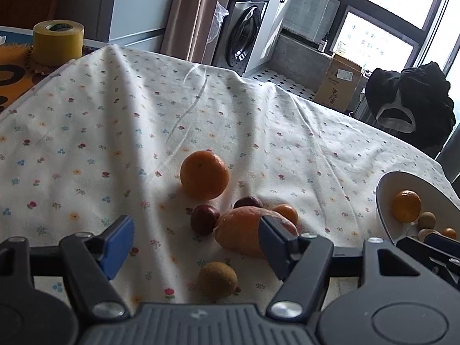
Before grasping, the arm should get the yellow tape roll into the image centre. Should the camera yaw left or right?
Left.
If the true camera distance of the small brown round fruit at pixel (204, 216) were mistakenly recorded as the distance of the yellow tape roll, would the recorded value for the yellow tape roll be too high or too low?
Too low.
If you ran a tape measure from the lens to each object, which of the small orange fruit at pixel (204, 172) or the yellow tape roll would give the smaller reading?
The small orange fruit.
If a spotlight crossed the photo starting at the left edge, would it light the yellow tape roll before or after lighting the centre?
Before.
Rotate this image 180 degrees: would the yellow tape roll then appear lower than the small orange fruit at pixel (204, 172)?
Yes.
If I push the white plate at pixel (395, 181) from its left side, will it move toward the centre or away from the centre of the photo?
Away from the centre.
